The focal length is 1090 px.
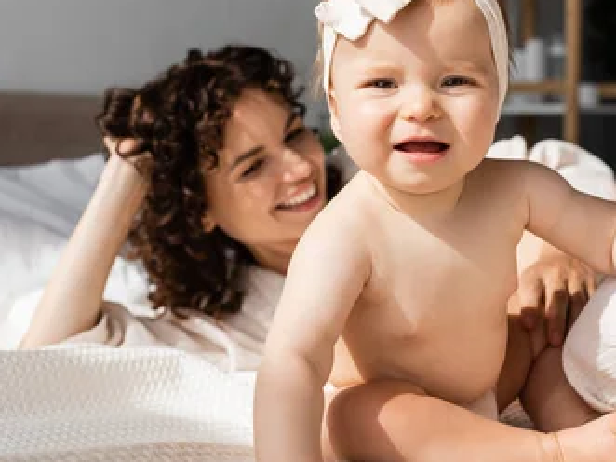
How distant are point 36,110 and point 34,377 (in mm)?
1222

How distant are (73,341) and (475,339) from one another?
0.58 metres

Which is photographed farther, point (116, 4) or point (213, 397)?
point (116, 4)

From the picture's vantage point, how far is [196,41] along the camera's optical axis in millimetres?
2684

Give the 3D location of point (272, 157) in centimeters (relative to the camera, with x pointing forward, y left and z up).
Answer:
(141, 5, 10)

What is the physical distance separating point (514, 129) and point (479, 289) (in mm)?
2977

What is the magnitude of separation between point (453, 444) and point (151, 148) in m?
0.69

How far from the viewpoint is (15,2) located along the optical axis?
2.26 metres

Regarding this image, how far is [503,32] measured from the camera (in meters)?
0.89

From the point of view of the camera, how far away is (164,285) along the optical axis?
1481mm

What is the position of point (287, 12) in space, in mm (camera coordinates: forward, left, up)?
(2963, 56, 600)

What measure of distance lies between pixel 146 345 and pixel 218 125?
30 centimetres

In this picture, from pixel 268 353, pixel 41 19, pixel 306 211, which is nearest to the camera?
pixel 268 353

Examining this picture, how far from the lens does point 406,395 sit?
0.91m

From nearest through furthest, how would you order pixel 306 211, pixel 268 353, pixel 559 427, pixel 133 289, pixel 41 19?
1. pixel 268 353
2. pixel 559 427
3. pixel 306 211
4. pixel 133 289
5. pixel 41 19

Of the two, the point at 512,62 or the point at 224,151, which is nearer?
the point at 512,62

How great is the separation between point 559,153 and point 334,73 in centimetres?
65

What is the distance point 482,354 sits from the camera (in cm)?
97

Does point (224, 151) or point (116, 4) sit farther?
point (116, 4)

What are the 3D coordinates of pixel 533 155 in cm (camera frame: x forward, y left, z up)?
(148, -30, 10)

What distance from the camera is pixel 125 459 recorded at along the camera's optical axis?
0.88m

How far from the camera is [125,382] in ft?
3.67

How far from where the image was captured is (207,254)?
1.49 m
